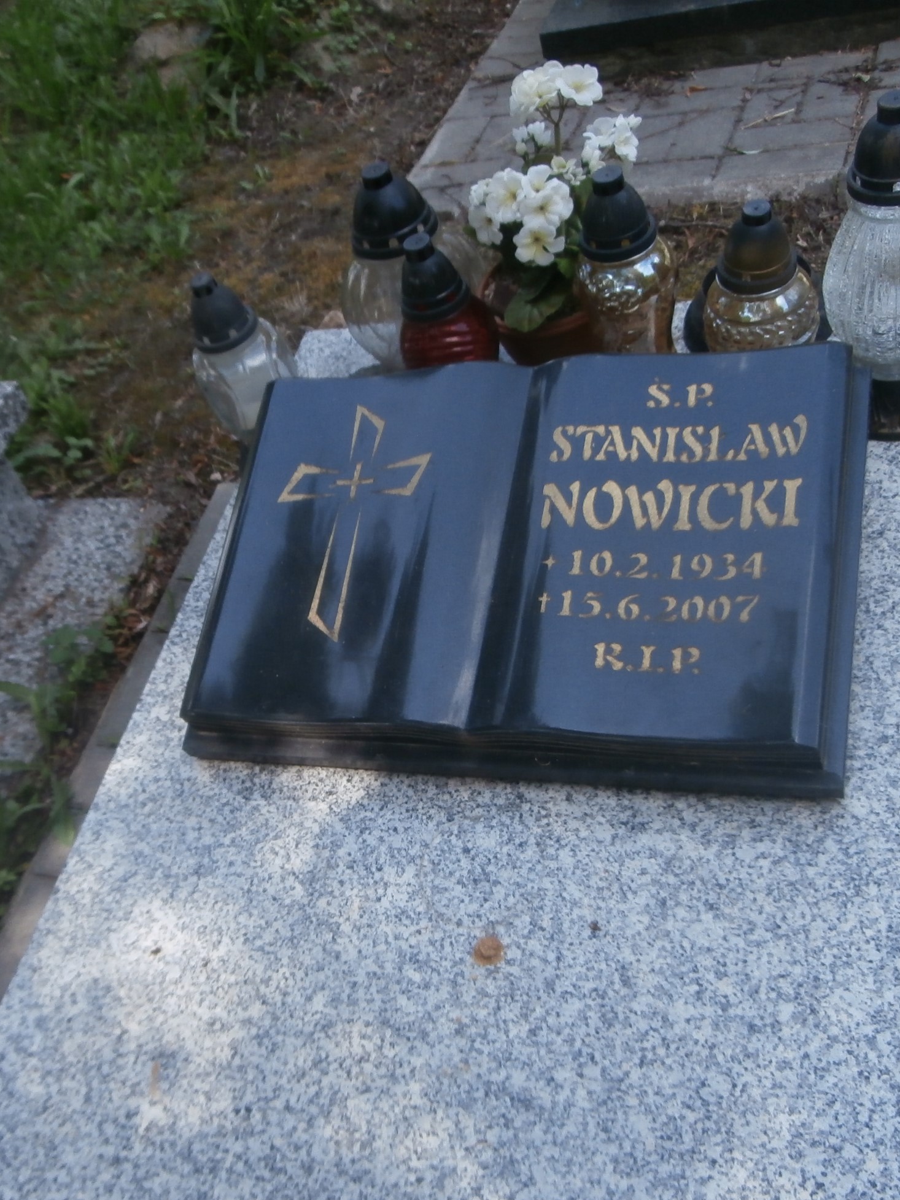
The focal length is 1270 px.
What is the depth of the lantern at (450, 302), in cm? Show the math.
Edges: (422, 231), (422, 367)
Actual span ≈ 14.9 cm
Apparent span = 367 − 231 = 136 px
Distance from the camera = focal length × actual span / apparent span = 1270 × 14.9 / 136 = 139.1 cm
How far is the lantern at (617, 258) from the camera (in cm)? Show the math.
Edges: (617, 164), (616, 353)
Actual span ≈ 19.2 cm
Apparent span = √((617 − 616)² + (353 − 164)²) = 189 px
Distance from the camera = focal length × actual span / apparent span = 1270 × 19.2 / 189 = 129.0 cm
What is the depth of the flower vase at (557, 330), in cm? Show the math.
Edges: (491, 270), (599, 350)
Actual span ≈ 15.3 cm
Apparent span = √((599 − 491)² + (350 − 270)²) = 134 px
Distance from the camera = focal length × actual span / apparent span = 1270 × 15.3 / 134 = 145.0 cm
